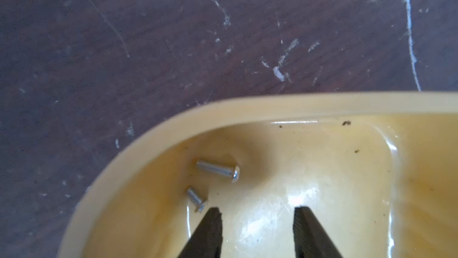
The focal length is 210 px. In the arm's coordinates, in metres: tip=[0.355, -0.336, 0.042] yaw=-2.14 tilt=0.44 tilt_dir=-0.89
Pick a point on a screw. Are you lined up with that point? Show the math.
Screw: at (229, 171)
Going straight down, the gripper lands at: (249, 190)
Error right in the image ≈ -0.011 m
Error up in the image ≈ 0.011 m
Image right, in the arm's axes = (cos(yaw), sin(yaw)) = (cos(-2.14), sin(-2.14)) = (-0.539, -0.842)
Image up, in the arm's axes = (-sin(yaw), cos(yaw)) = (0.842, -0.539)
Move = error right × image right + error up × image up = -0.011 × (-0.539, -0.842) + 0.011 × (0.842, -0.539) = (0.015, 0.003) m
Goal = tip + move = (0.355, -0.336) + (0.015, 0.003) = (0.370, -0.333) m
Length of the move = √(0.015² + 0.003²) = 0.015 m
Lined up (within 0.02 m)? 0.015 < 0.02, so yes
